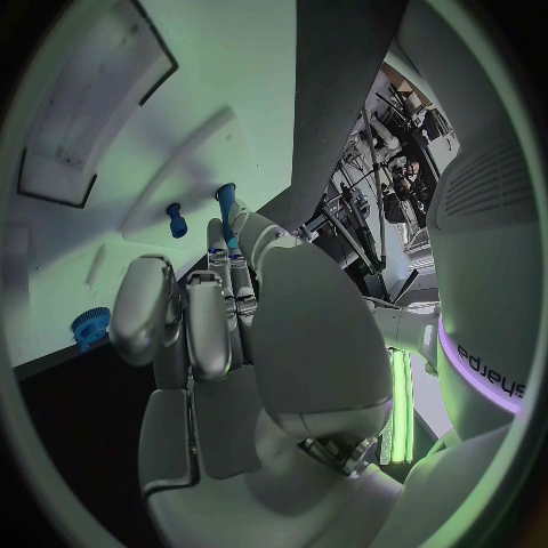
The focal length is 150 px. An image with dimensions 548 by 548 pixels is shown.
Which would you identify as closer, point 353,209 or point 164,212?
point 164,212

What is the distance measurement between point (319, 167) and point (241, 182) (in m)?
0.171

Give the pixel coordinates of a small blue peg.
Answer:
(225, 203)

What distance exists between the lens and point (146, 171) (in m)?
0.071

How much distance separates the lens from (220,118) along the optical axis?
76 mm

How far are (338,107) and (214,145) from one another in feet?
0.479

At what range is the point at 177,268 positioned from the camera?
0.216m

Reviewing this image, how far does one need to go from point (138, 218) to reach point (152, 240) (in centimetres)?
3.3

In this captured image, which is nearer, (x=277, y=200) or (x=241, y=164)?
(x=241, y=164)

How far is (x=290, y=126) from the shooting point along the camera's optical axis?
0.398ft

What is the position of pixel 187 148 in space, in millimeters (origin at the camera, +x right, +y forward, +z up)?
(-53, 79, 63)

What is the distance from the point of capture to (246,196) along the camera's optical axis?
7.10 inches

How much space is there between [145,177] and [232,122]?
0.212 ft

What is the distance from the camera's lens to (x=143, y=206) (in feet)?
0.284

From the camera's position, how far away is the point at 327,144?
0.619 feet

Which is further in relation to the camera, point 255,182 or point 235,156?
point 255,182

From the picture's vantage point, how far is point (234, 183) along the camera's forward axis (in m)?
0.141

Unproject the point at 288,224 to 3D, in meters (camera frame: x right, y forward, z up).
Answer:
(0.055, 0.478, 0.122)
